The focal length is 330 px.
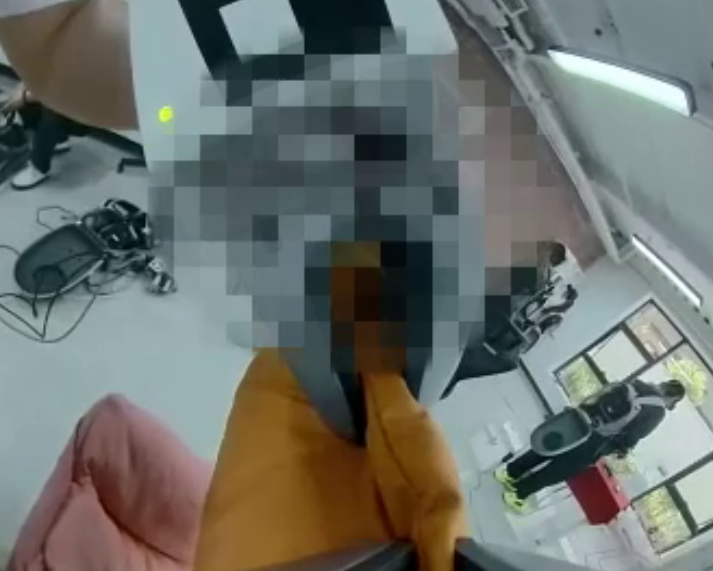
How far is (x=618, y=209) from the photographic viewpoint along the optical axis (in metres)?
3.367

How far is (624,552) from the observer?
226.7 centimetres

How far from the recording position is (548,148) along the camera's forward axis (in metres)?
3.472

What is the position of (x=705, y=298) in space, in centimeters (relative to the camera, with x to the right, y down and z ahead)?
(362.8, -15.5, 233.3)

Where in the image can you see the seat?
(107, 496)

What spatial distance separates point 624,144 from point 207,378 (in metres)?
3.781

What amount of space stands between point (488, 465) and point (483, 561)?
2.896m

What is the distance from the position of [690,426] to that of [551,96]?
438.7 cm

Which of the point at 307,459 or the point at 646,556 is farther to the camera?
the point at 646,556

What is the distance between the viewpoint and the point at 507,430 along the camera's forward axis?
295.8cm

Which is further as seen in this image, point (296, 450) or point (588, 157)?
point (588, 157)

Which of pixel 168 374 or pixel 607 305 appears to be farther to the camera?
pixel 607 305

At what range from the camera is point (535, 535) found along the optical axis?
189.9 centimetres

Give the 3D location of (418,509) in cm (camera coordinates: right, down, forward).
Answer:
(1.7, 7.2, 8.9)

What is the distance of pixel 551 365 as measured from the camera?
4.512m

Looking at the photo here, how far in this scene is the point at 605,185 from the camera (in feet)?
11.128

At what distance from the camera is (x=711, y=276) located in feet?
6.859

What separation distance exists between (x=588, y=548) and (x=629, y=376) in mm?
2706
